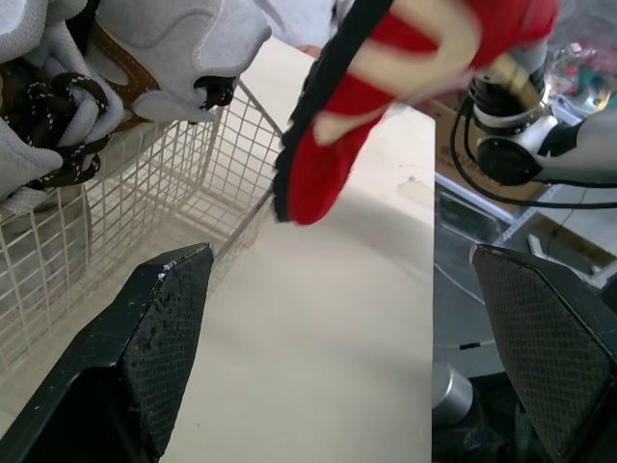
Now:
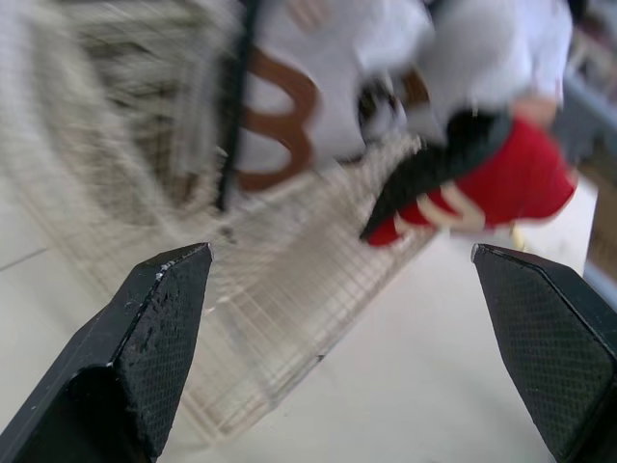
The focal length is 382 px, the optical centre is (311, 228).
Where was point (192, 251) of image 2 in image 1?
on the gripper
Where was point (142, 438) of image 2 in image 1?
on the gripper
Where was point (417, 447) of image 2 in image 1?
[292, 447]
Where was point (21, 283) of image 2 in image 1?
out of view
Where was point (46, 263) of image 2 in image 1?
out of view
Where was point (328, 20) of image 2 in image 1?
out of view
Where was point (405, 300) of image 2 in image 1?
[256, 294]
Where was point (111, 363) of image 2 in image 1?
on the gripper
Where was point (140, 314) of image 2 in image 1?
on the gripper
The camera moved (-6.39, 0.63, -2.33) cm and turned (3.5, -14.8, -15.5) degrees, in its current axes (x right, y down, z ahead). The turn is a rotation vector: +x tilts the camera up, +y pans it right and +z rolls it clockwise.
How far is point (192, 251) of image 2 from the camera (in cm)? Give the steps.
Match in image 1: it moves with the camera, so can't triangulate
Depth ≈ 8.8 cm
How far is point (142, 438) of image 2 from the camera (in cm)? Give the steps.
Match in image 1: it moves with the camera, so can't triangulate
Depth ≈ 6.4 cm
